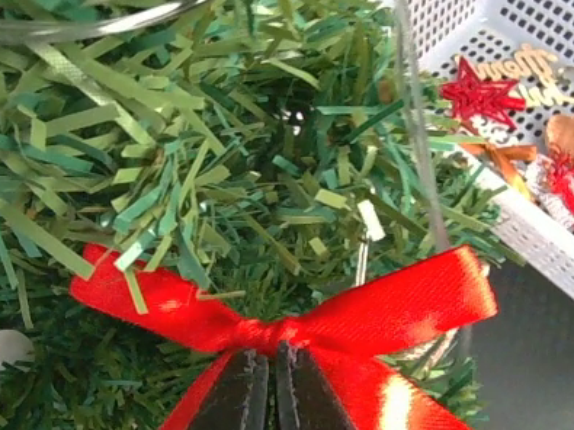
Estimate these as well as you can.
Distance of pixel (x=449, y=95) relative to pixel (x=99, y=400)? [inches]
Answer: 17.6 inches.
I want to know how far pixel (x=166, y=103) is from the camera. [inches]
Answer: 2.9 inches.
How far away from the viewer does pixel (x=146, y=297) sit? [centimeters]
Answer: 9.9 centimeters.
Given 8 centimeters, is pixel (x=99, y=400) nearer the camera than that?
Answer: No.
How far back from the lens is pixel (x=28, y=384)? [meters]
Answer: 0.134 meters.
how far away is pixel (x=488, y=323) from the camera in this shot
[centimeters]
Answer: 44.1 centimeters.
